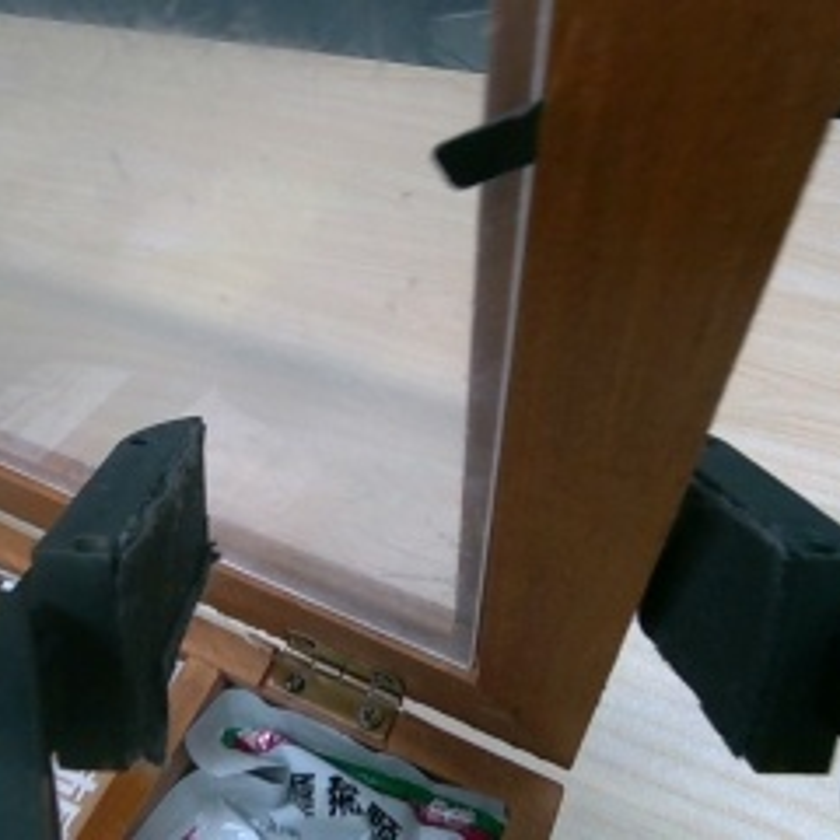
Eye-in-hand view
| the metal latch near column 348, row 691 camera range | 0.14 m |
